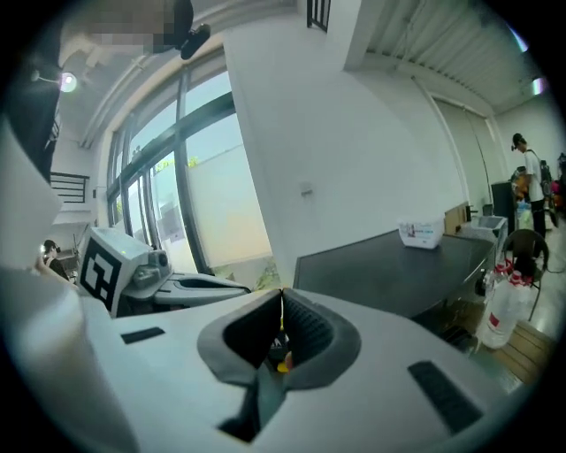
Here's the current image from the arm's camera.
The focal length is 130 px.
Find the distance between pixel x=233, y=253 and the camera. A rough figure will do. -> 1.4 m, roughly.
Give me the depth of pixel x=367, y=119. A rough figure will do. -> 0.8 m or so.
Which is farther from the spot the photo was taken from, pixel x=244, y=211 or pixel x=325, y=157? -> Pixel x=244, y=211 is the more distant one.
What distance is there between pixel x=233, y=253 and pixel x=325, y=157? A rough figure will do. -> Best guess: 1.3 m.
I'm wondering how far pixel x=367, y=119 is from pixel x=195, y=191. A rough figure will do. -> Looks like 1.9 m.
is pixel x=223, y=237 closer than 0.6 m to the camera
(yes/no) -> No.
distance camera pixel x=234, y=157
A rough figure will do. -> About 1.3 m from the camera.
At what distance from the camera does pixel x=195, y=191 appear? A rough figure will do. -> Approximately 1.4 m.
